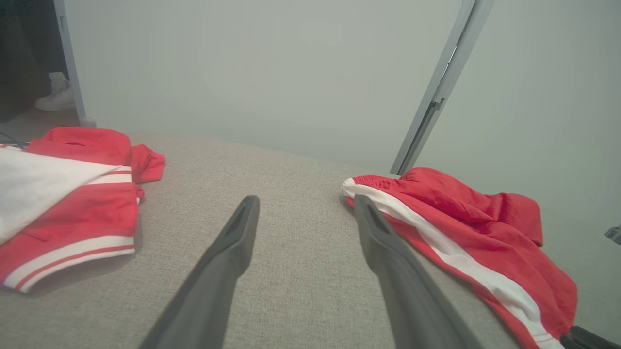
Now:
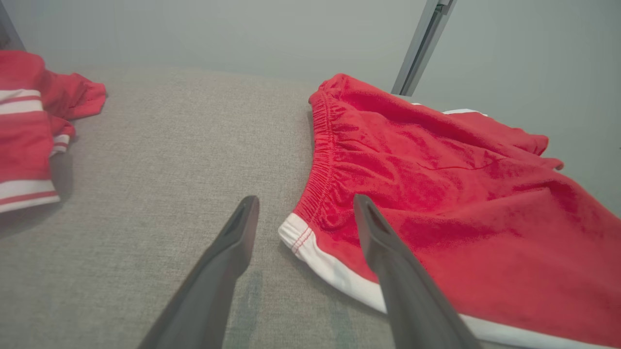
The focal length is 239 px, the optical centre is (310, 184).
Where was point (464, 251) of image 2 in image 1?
hidden
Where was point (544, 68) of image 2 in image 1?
[526, 155]
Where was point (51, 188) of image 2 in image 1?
[132, 242]
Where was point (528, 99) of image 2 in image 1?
[514, 180]
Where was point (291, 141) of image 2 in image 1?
[308, 216]
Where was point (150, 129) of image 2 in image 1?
[200, 197]
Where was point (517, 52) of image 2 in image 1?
[501, 141]
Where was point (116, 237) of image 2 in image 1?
[176, 285]
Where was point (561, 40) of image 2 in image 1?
[539, 134]
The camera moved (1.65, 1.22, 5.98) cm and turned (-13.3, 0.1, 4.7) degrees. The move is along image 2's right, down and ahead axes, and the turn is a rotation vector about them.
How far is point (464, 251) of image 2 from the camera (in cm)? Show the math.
In image 1: hidden, so can't triangulate
Estimated depth ≈ 15.8 cm
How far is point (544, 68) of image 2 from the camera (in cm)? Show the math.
In image 1: (526, 155)
Lens distortion: too large to triangulate
Estimated depth ≈ 63.2 cm
